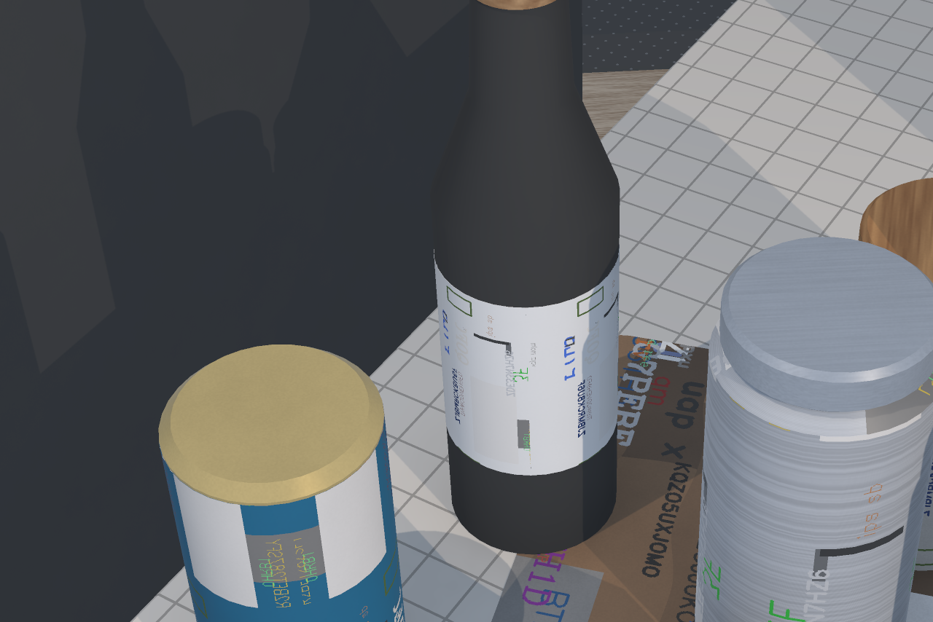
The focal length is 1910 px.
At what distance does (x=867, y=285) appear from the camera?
548mm

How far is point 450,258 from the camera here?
1.966 ft

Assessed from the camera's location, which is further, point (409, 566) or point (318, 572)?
point (409, 566)

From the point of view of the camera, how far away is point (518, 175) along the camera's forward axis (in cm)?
57.3

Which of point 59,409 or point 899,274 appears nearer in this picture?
point 899,274

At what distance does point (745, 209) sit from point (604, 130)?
1395 mm

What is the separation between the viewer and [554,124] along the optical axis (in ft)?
1.869

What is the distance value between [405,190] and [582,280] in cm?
61.0

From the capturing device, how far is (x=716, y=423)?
56.1cm

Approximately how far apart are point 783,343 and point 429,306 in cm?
75.6

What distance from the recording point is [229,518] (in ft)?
1.774

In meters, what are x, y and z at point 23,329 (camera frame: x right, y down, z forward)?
(-0.214, 0.009, 0.924)

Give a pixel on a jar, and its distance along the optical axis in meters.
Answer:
(816, 436), 0.532 meters

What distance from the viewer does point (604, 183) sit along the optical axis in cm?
59.0

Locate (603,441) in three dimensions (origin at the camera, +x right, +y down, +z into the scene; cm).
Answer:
(4.7, 4.4, 65.2)

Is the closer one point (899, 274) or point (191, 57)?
point (899, 274)

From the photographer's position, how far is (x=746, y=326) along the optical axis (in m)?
0.537

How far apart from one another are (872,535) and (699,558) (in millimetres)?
70
